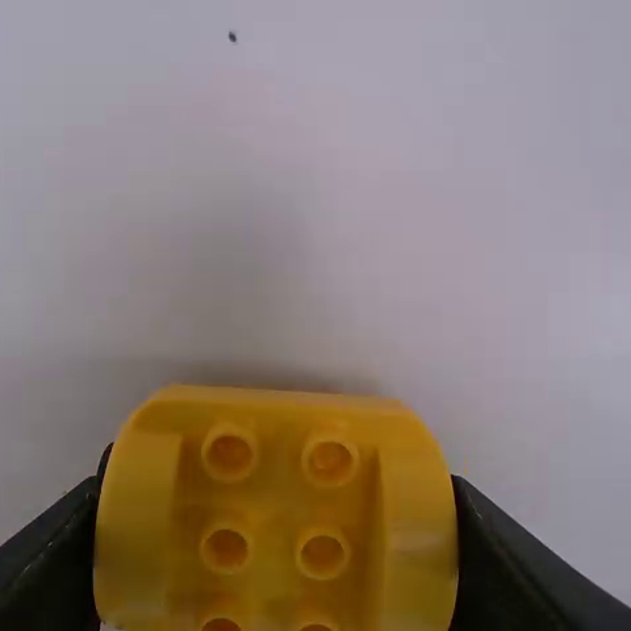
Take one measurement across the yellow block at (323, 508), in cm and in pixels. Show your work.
Physical size ≈ 5.4 cm
Endpoints: (99, 508), (454, 508)
Size in pixels = 454 - 99 = 355 px
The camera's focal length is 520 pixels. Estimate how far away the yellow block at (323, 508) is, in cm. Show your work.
Depth = focal length * physical size / size in pixels = 520 * 5.4 / 355 = 7.9 cm
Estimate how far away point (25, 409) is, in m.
0.103
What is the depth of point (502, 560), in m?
0.066
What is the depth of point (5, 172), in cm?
9.6
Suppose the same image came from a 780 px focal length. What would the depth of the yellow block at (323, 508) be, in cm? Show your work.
Depth = focal length * physical size / size in pixels = 780 * 5.4 / 355 = 11.9 cm
